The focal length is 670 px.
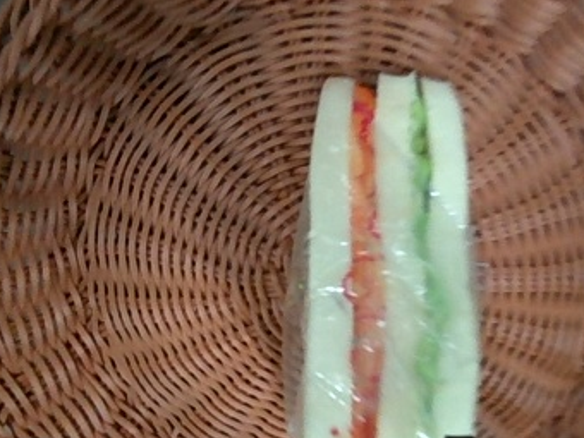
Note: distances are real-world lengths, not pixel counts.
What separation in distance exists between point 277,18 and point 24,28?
0.289 feet

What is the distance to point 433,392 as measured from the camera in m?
0.174

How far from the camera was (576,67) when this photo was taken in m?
0.225

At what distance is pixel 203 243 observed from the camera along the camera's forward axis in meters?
0.276

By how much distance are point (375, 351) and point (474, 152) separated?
4.15 inches

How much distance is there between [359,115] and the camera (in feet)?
0.725

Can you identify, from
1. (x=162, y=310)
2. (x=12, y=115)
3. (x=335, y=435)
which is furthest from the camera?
(x=162, y=310)

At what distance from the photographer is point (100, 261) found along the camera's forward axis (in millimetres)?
286

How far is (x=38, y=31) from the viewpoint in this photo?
8.85 inches

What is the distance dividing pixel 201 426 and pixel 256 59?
159 mm

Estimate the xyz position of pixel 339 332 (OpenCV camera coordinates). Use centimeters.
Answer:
(1.3, 3.1, 18.2)

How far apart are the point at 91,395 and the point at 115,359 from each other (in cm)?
1.8

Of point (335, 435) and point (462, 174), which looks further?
point (462, 174)

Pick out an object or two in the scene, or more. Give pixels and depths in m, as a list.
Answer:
- wrapped triangular white-bread sandwich [387, 311]: 0.184 m
- round orange-brown wicker basket [91, 217]: 0.282 m

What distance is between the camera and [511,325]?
259 millimetres

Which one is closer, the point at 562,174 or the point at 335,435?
the point at 335,435

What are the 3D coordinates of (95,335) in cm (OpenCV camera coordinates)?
(-8.5, 5.1, 29.4)

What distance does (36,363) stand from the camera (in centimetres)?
27.6
